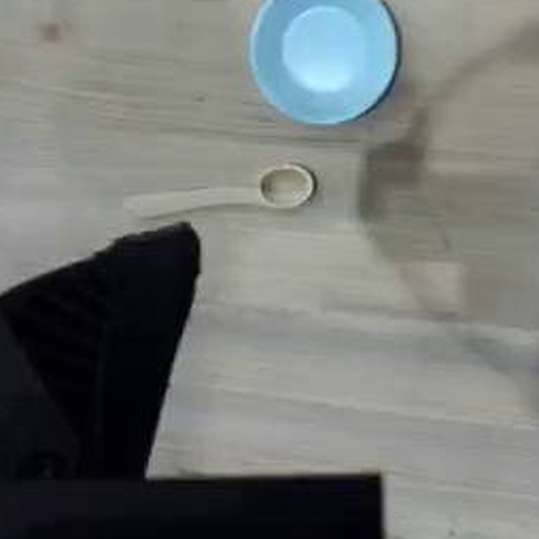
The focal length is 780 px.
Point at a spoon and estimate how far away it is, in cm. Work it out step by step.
Pixel: (287, 185)
Opposite edges: (133, 212), (315, 182)
Apparent span = √((315 − 133)² + (212 − 182)²) = 184 px
Physical span ≈ 10.7 cm
Distance = focal length × physical span / apparent span = 780 × 10.7 / 184 = 45.4 cm
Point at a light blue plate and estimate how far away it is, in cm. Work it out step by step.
Pixel: (325, 35)
Opposite edges: (251, 49), (397, 49)
Apparent span = 397 − 251 = 146 px
Physical span ≈ 7.9 cm
Distance = focal length × physical span / apparent span = 780 × 7.9 / 146 = 42.2 cm
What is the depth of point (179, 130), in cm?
43.6
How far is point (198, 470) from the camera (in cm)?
46.0
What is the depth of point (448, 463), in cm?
44.1
